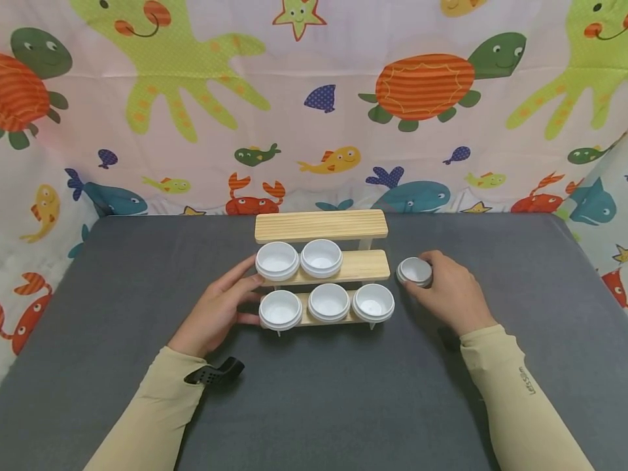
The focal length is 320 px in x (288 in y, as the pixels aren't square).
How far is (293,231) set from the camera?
18.59 inches

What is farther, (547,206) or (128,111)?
(547,206)

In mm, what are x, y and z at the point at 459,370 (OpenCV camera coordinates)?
(219, 226, 468)

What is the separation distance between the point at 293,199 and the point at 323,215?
0.633ft

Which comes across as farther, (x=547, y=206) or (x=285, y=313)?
(x=547, y=206)

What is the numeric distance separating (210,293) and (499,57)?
0.549 m

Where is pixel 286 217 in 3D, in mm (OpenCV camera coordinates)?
(-42, -30, 490)

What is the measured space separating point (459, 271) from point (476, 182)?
26.9cm

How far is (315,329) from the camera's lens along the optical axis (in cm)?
52.5

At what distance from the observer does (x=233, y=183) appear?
2.086 feet

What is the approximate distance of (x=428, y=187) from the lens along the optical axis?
2.107ft

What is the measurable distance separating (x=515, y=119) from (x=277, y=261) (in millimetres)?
468

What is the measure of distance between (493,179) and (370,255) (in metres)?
0.334

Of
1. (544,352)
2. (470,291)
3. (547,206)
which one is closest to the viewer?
(470,291)

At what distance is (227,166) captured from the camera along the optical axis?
0.604 m

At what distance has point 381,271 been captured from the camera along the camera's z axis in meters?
0.478

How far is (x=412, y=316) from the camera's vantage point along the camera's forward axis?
1.743 feet

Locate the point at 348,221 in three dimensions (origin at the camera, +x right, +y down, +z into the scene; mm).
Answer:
(53, -24, 483)

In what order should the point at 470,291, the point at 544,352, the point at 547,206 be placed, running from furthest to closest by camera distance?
the point at 547,206 → the point at 544,352 → the point at 470,291

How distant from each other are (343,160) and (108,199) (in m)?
0.494

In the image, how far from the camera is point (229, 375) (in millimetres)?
430

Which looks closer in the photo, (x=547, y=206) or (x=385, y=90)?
(x=385, y=90)

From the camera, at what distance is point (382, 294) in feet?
1.655
